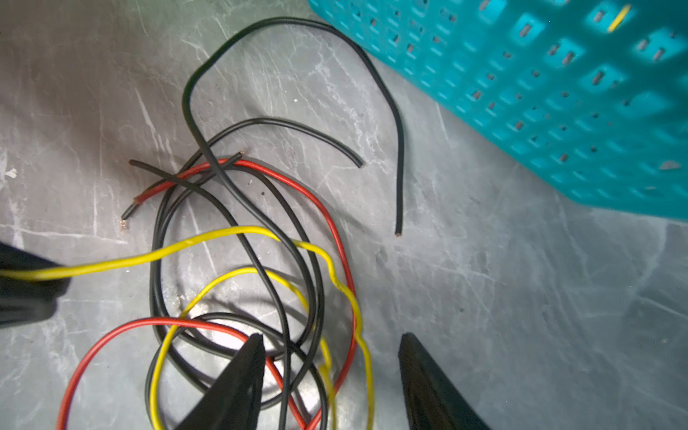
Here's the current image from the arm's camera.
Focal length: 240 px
Is the teal basket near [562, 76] less than 18 cm away from the gripper tips or not? (yes/no) Answer: Yes
